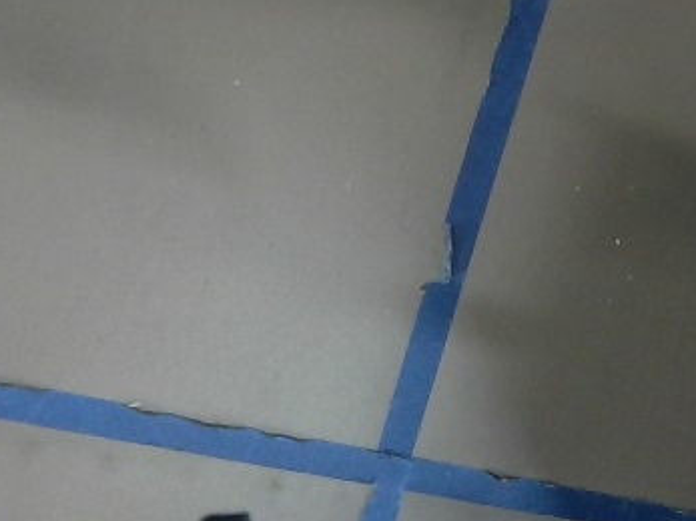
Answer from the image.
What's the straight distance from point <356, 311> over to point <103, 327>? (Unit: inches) They're about 2.5 in apart.
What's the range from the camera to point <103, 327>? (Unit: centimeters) Its depth is about 24.3 cm.
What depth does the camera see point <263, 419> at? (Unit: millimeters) Maybe 254 mm.
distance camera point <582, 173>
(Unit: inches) Somewhere near 9.7 in.
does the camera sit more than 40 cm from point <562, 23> no
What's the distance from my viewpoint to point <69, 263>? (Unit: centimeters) Depth: 23.8 cm.
